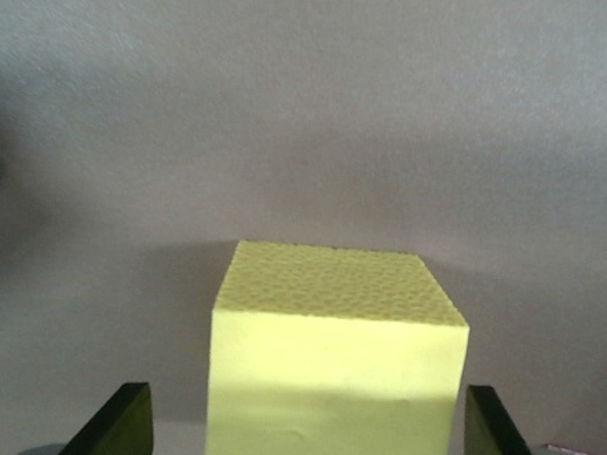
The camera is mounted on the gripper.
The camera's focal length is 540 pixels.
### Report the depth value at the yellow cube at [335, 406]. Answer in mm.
Approximately 128 mm.

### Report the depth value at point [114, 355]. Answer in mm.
Approximately 190 mm.

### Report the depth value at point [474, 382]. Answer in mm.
Approximately 194 mm.

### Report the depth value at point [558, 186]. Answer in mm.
Approximately 176 mm.

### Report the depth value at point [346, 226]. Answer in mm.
Approximately 179 mm.

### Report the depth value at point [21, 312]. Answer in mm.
Approximately 186 mm.

